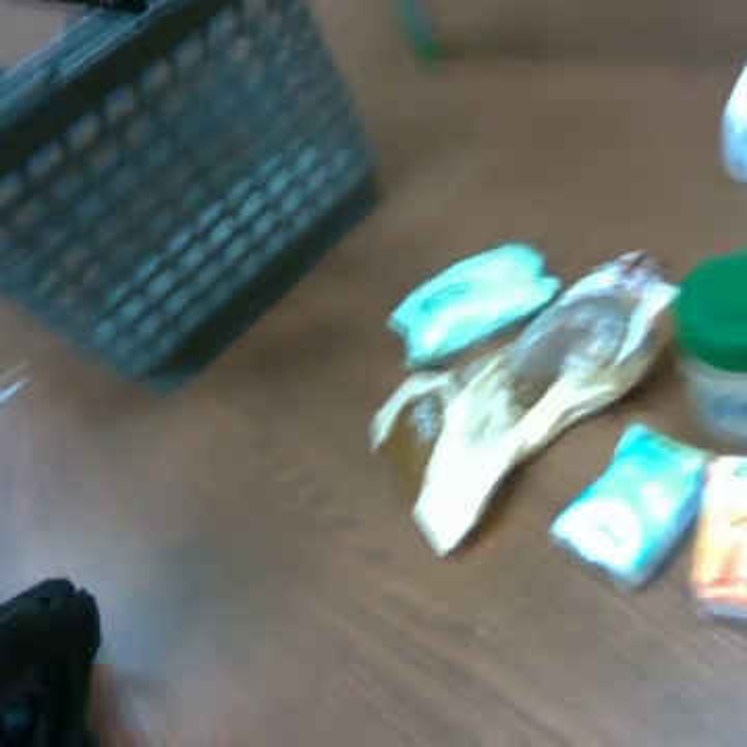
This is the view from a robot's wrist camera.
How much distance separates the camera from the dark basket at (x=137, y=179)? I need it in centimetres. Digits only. 55.6
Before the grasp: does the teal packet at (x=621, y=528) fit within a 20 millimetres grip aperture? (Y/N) N.
